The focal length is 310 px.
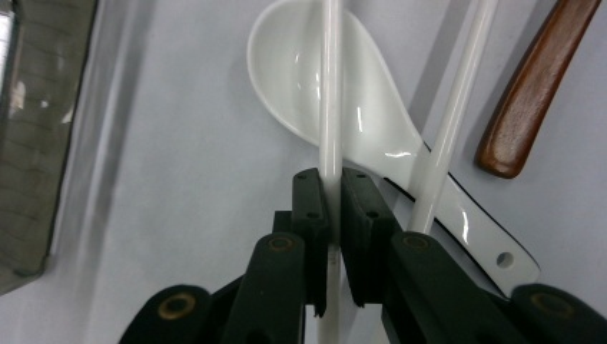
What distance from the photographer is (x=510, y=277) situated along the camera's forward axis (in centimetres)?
11.0

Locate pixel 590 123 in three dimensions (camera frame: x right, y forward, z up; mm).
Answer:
(102, 109, 17)

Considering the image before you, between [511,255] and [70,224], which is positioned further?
[70,224]

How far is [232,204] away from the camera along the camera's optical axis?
128 millimetres

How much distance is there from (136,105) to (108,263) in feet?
0.232

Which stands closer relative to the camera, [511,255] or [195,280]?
[511,255]

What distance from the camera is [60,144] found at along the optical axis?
12.7 cm

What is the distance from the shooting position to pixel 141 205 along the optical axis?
13.3 centimetres

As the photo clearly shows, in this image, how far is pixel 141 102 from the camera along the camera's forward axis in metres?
0.129

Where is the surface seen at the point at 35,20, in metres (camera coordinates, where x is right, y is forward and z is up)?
(-0.091, 0.105, 0.051)

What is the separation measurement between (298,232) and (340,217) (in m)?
0.025

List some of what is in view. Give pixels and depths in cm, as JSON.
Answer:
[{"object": "white spoon", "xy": [344, 122], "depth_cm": 9.3}, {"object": "white chopstick", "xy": [329, 108], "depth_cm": 8.9}]

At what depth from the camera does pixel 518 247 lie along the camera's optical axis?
0.353ft

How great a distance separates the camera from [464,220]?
0.346ft

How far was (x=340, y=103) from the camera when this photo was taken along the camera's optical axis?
0.294 feet

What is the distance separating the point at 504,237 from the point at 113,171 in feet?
0.508

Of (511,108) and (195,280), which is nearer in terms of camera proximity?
(511,108)
